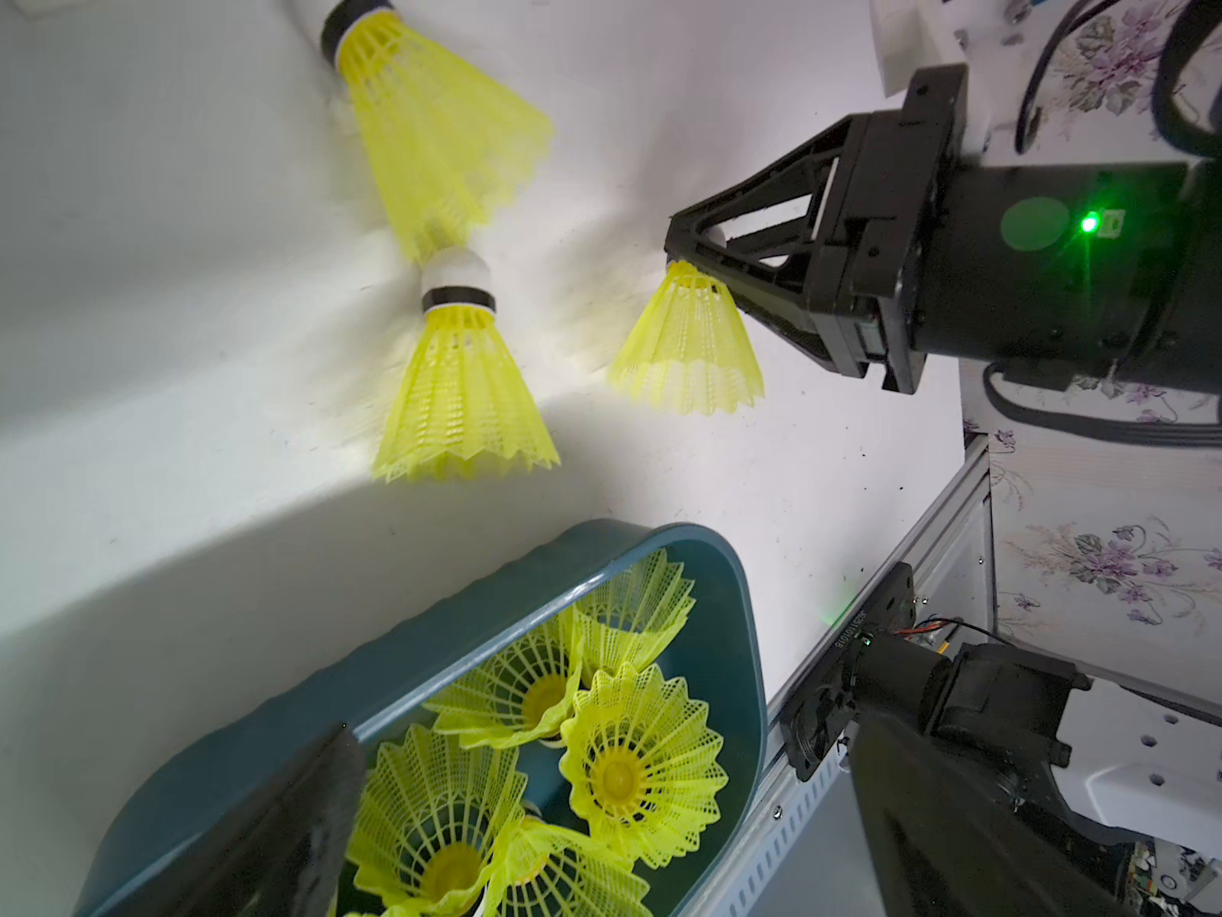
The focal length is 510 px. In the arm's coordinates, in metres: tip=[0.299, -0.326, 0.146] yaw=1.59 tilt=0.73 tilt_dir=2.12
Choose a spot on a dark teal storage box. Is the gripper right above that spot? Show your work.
Dark teal storage box: pixel (371, 692)
Going straight down, the gripper lands at: (406, 555)
Offset right in the image ≈ -0.024 m
Offset up in the image ≈ -0.022 m
Image right, in the arm's axes = (cos(yaw), sin(yaw)) = (cos(1.59), sin(1.59)) = (-0.019, 1.000)
Image up, in the arm's axes = (-sin(yaw), cos(yaw)) = (-1.000, -0.019)
Move = offset right · image right + offset up · image up = -0.024 · (-0.019, 1.000) + (-0.022) · (-1.000, -0.019) = (0.022, -0.024) m
Goal = tip + move = (0.299, -0.326) + (0.022, -0.024) = (0.321, -0.350) m
Length of the move = √(0.022² + (-0.024)²) = 0.033 m
Lined up (within 0.02 m)? 0.033 ≥ 0.02, so no
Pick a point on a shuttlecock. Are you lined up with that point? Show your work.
Shuttlecock: pixel (463, 425)
Going straight down, the gripper lands at: (406, 555)
Offset right in the image ≈ 0.007 m
Offset up in the image ≈ 0.050 m
Image right, in the arm's axes = (cos(yaw), sin(yaw)) = (cos(1.59), sin(1.59)) = (-0.019, 1.000)
Image up, in the arm's axes = (-sin(yaw), cos(yaw)) = (-1.000, -0.019)
Move = offset right · image right + offset up · image up = 0.007 · (-0.019, 1.000) + 0.050 · (-1.000, -0.019) = (-0.050, 0.006) m
Goal = tip + move = (0.299, -0.326) + (-0.050, 0.006) = (0.249, -0.320) m
Length of the move = √((-0.050)² + 0.006²) = 0.050 m
Lined up (within 0.02 m)? 0.050 ≥ 0.02, so no
